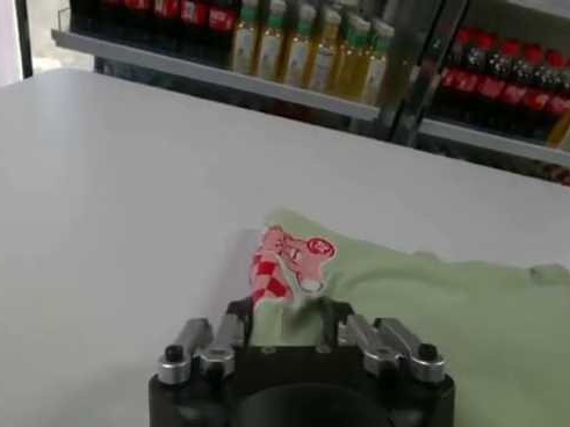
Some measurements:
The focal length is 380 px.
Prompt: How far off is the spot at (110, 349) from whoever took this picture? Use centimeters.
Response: Roughly 19.2 cm.

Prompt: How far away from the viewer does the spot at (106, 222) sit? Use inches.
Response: Roughly 10.6 in.

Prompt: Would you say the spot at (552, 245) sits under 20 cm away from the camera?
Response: No.

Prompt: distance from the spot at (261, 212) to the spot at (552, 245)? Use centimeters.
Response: Roughly 32.4 cm.

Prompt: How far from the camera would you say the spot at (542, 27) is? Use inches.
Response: Roughly 50.7 in.

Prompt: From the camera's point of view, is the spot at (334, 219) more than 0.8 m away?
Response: No.

